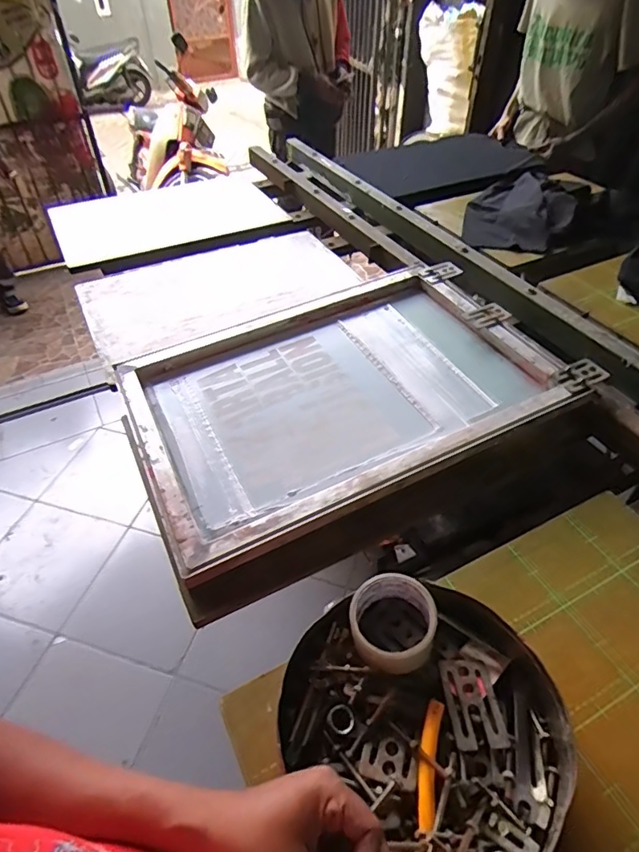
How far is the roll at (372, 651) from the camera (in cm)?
52.4
